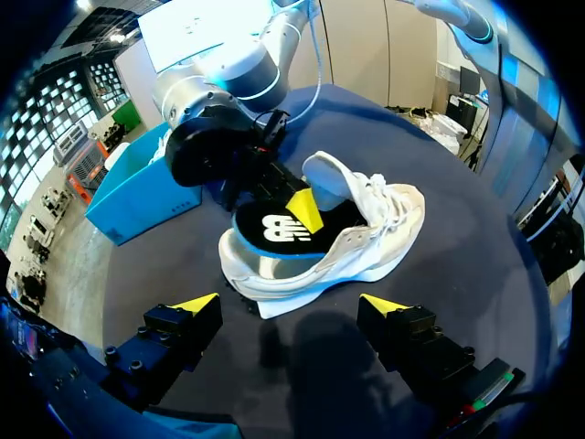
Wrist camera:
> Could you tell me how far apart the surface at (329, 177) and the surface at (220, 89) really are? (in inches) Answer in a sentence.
The distance from the surface at (329, 177) to the surface at (220, 89) is 7.4 in.
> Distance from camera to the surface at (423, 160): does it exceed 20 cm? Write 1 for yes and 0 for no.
1
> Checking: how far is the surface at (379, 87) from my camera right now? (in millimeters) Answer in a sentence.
Relative to the camera, the surface at (379, 87) sits at a depth of 1773 mm.
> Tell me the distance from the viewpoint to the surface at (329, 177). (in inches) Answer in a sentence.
The depth of the surface at (329, 177) is 7.1 in.
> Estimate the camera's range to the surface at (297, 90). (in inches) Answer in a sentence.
The distance from the camera to the surface at (297, 90) is 31.6 in.
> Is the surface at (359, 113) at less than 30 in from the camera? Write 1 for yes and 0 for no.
1
